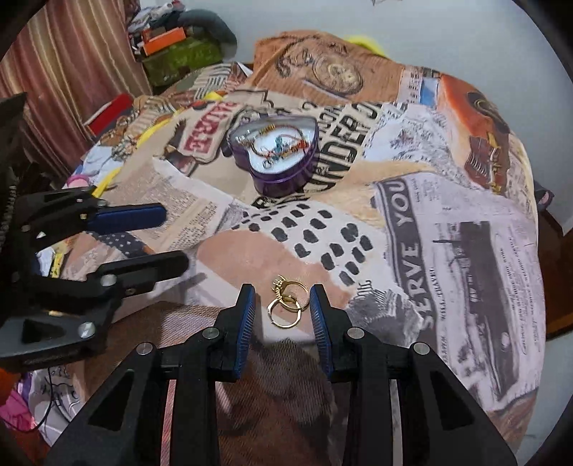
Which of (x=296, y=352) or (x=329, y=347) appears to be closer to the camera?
(x=329, y=347)

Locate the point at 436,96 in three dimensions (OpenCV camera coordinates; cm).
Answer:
(42.4, -38.0, 39.0)

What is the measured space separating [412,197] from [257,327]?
15.5cm

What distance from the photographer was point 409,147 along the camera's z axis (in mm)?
212

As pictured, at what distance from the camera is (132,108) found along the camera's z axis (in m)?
0.741

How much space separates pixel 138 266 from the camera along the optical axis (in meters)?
0.096

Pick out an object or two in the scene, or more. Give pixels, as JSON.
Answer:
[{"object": "striped curtain", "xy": [72, 72]}]

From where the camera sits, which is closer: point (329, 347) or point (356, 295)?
point (329, 347)

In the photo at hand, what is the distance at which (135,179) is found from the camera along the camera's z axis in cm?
25.6

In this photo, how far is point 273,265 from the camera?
0.140 m

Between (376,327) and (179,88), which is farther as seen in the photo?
(179,88)

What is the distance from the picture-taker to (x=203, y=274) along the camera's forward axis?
0.455ft

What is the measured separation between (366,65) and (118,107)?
1149 millimetres

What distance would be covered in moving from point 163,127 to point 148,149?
0.149 feet

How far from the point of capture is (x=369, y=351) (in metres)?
0.065

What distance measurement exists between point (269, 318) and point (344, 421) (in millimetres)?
75

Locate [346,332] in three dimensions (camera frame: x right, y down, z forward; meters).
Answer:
(0.025, 0.036, 0.076)

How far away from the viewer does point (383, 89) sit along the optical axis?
0.417m
